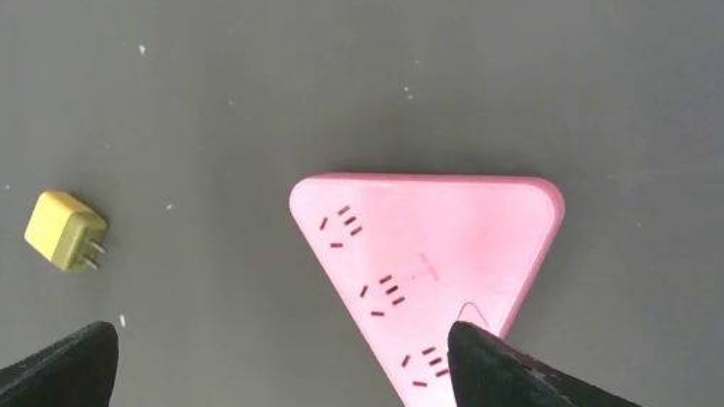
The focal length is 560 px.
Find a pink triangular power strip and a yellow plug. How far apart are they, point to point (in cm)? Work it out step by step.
Pink triangular power strip: pixel (419, 252), depth ≈ 27.2 cm
Yellow plug: pixel (64, 229), depth ≈ 37.0 cm
Difference in the image plane ≈ 21.6 cm
Depth difference = 37.0 − 27.2 = 9.8 cm
Straight-line distance = √(difference in the image plane² + depth difference²) = √(21.6² + 9.8²) = 23.7 cm
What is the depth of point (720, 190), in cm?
25.5
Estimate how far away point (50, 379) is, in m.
0.106
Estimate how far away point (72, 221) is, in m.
0.367
